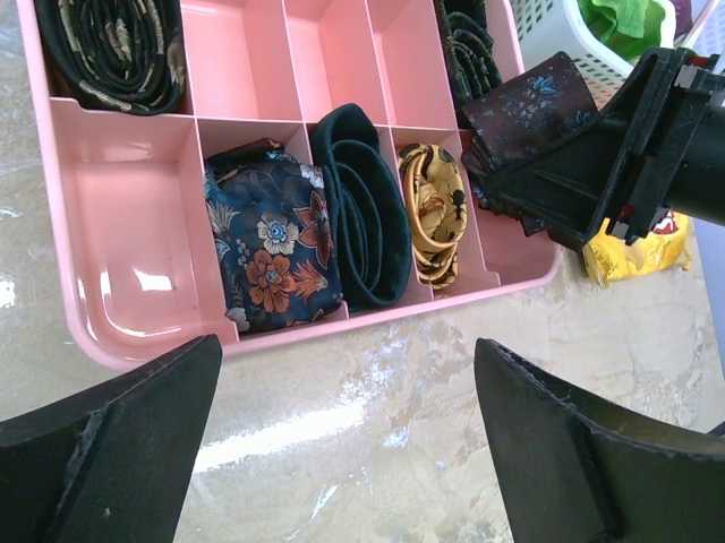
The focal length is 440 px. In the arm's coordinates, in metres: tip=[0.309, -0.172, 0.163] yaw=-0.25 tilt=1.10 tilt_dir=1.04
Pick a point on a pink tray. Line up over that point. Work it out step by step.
Pink tray: pixel (273, 62)
Spot straight below the gripper: (277, 350)
Error right in the image ≈ 0.000 m
Error up in the image ≈ 0.177 m
Image right, in the arm's axes = (cos(yaw), sin(yaw)) = (cos(-0.25), sin(-0.25)) = (0.969, -0.247)
Image up, in the arm's axes = (-sin(yaw), cos(yaw)) = (0.247, 0.969)
Move = error right × image right + error up × image up = 0.000 × (0.969, -0.247) + 0.177 × (0.247, 0.969) = (0.044, 0.172) m
New position = tip + move = (0.309, -0.172) + (0.044, 0.172) = (0.353, 0.000) m
Length of the move = √(0.044² + 0.172²) = 0.178 m
Already lined up (within 0.02 m)? 0.178 ≥ 0.02, so no
